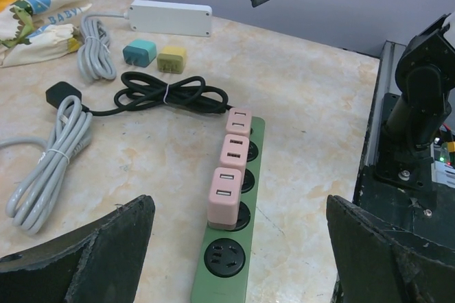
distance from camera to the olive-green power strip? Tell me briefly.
0.245 m, roughly.
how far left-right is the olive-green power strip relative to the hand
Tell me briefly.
0.017 m left, approximately.
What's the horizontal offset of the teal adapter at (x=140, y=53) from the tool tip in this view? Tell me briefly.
0.165 m left.
